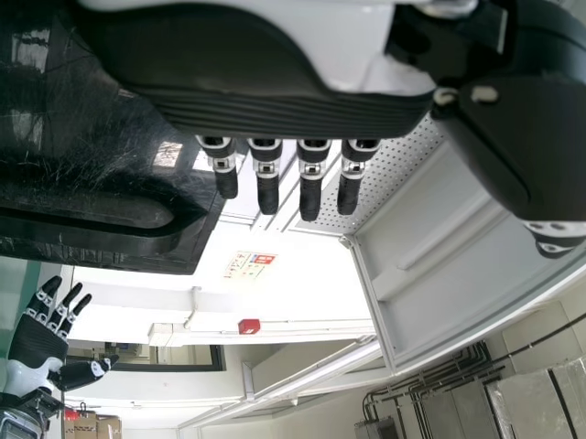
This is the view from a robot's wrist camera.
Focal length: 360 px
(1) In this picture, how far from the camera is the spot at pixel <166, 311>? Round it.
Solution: Around 43 inches.
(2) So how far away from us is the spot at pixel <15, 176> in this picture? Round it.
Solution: The camera is 8 inches from the spot at pixel <15, 176>.
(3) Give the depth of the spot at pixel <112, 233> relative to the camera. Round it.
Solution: Roughly 9 inches.
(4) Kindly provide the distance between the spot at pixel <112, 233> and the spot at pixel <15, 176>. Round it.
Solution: It's about 3 inches.
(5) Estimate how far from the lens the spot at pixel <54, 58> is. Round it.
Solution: Roughly 6 inches from the viewpoint.
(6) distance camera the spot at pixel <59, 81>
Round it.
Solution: Approximately 6 inches.
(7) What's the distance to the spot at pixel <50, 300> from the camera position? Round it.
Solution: I'd say 14 inches.
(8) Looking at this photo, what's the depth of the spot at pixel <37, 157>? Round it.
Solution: About 8 inches from the camera.
